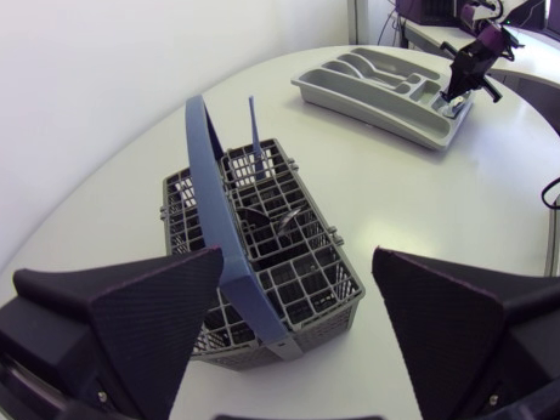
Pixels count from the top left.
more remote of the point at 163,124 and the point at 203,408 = The point at 163,124
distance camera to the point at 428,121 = 460 mm
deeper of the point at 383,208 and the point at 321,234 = The point at 383,208
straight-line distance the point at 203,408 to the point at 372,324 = 218 mm
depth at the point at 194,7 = 574 mm
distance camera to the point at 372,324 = 282 mm
